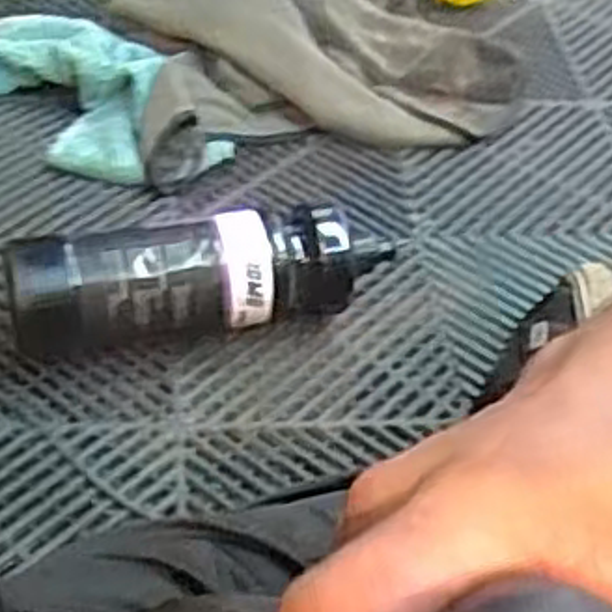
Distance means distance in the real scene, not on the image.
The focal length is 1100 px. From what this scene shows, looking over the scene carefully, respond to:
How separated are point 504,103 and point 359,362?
1.183 ft

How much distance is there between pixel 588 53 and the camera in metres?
1.121

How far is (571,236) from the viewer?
3.025ft

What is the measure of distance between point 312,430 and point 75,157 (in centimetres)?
32.2

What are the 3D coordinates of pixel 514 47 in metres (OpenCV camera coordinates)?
(0.195, -0.242, 1.089)

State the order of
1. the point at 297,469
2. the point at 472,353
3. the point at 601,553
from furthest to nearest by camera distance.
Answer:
the point at 472,353, the point at 297,469, the point at 601,553

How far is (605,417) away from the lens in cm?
24.0

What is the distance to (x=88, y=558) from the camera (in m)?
0.478

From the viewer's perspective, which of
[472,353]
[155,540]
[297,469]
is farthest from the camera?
[472,353]

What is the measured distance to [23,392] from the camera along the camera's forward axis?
735 mm

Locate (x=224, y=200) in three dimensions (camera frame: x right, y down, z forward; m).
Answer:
(-0.068, -0.086, 0.914)

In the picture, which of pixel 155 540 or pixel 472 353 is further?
pixel 472 353

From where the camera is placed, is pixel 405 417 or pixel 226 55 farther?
pixel 226 55

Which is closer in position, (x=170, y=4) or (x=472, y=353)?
(x=472, y=353)

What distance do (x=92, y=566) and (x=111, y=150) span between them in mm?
498

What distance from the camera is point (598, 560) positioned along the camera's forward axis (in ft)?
0.679

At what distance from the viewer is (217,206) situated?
91.0 cm

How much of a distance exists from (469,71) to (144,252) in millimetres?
435

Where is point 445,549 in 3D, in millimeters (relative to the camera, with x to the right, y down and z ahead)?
(25, 44, 197)

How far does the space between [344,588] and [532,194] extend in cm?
79.8

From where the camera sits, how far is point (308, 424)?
0.743m

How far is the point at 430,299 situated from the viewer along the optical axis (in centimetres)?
84.5

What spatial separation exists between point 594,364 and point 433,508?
0.252ft
